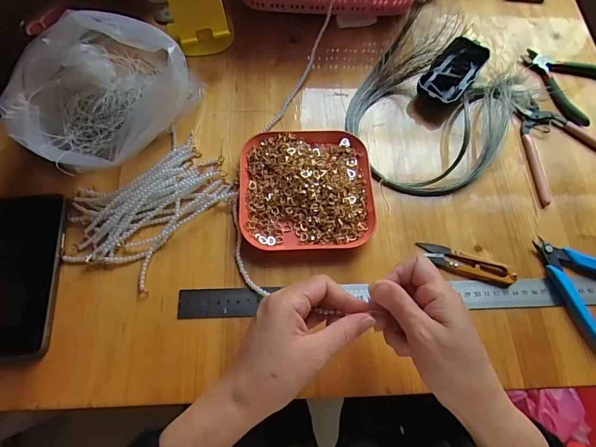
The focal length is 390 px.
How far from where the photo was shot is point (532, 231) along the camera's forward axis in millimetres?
425

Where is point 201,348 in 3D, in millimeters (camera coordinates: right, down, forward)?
(-92, 118, 368)

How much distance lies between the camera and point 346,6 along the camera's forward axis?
517mm

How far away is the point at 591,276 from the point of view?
1.335 ft

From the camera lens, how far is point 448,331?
0.912 feet

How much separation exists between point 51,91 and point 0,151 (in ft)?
0.29

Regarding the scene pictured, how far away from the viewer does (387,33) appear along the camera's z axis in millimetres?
538

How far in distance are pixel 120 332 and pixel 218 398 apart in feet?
0.50

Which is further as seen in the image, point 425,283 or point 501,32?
point 501,32

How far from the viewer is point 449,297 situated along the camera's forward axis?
0.958 ft

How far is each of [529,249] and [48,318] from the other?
491 mm

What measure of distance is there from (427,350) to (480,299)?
5.87 inches

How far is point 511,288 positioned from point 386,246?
134 mm

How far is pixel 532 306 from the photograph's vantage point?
0.40 meters

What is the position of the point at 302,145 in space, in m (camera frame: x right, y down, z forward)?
(0.005, -0.088, 0.439)

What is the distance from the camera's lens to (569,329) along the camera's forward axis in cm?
38.8

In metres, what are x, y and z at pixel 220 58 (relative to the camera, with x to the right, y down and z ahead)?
(-0.102, -0.217, 0.511)

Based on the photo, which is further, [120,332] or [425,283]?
[120,332]

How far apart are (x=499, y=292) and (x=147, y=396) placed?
357mm

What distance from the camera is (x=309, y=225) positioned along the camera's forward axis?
41.1 cm

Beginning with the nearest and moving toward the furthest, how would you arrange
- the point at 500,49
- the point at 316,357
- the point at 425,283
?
the point at 316,357 < the point at 425,283 < the point at 500,49

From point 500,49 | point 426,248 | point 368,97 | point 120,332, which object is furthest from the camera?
point 500,49

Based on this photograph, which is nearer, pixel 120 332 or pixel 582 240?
pixel 120 332
